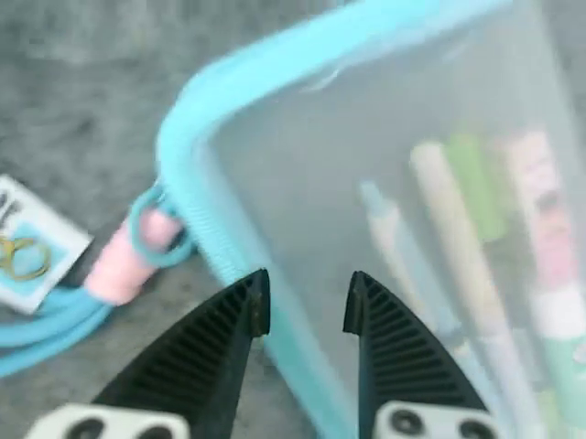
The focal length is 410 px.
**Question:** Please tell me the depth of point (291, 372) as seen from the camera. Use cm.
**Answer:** 14.7 cm.

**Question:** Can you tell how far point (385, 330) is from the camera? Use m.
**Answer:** The depth is 0.102 m.

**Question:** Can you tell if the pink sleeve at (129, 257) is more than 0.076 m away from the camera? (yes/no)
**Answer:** yes

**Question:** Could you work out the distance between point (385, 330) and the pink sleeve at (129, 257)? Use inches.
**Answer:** Approximately 3.1 in.

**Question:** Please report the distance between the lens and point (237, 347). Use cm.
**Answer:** It's roughly 10.1 cm from the lens.

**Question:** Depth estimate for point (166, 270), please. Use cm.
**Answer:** 13.2 cm, roughly.

